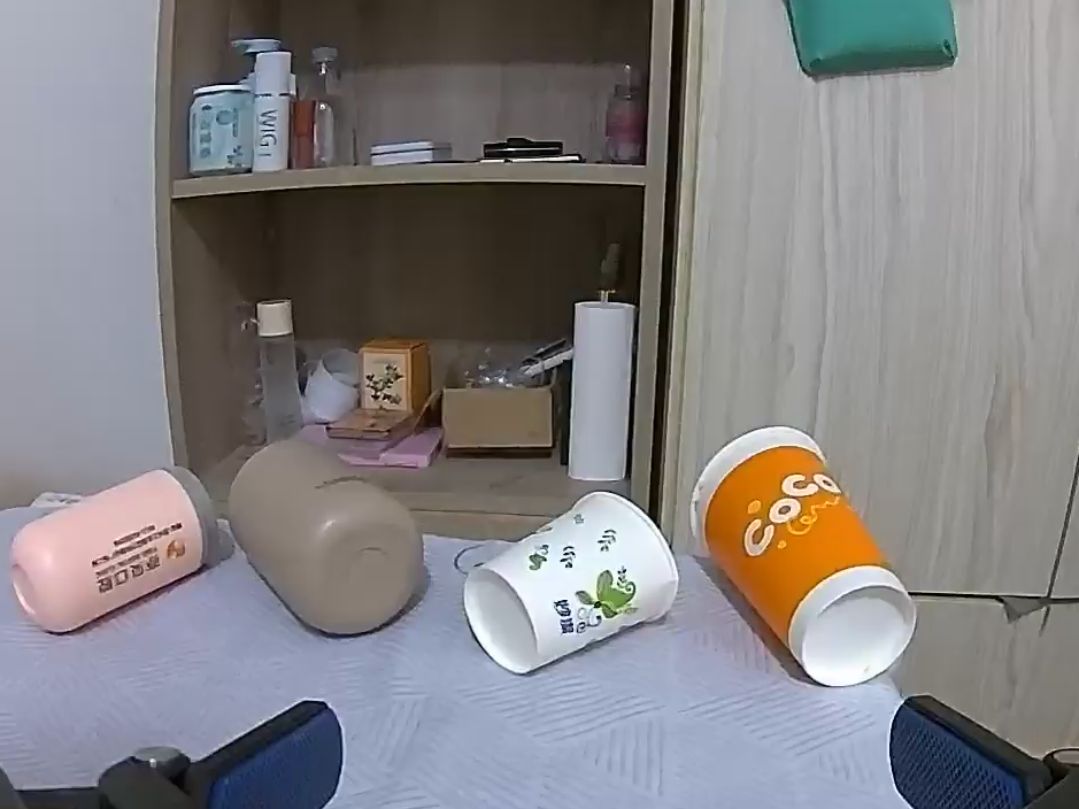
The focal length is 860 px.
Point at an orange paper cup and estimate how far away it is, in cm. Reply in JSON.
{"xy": [772, 518], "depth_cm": 41.7}
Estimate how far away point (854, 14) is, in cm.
55.9
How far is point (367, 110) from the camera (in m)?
0.93
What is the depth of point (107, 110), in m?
0.98
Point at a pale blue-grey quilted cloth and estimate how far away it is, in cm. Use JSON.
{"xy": [664, 788], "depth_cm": 31.5}
